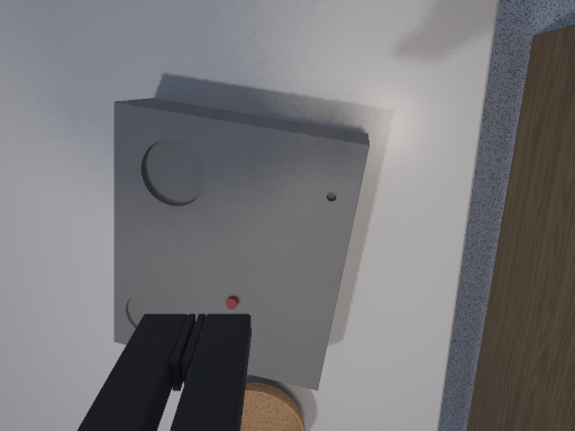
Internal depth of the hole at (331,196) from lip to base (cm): 0.9
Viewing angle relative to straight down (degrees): 21
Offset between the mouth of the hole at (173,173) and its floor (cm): 0.7
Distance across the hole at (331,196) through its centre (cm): 0.7
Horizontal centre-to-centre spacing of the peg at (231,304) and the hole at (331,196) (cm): 12.3
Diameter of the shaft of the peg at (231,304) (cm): 1.0
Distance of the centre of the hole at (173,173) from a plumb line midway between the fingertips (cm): 9.6
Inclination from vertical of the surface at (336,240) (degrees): 90
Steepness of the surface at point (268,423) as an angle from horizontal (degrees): 0
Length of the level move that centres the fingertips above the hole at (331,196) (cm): 3.0
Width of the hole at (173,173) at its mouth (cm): 5.3
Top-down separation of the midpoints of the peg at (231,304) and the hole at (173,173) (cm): 11.6
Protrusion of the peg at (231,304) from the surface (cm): 0.6
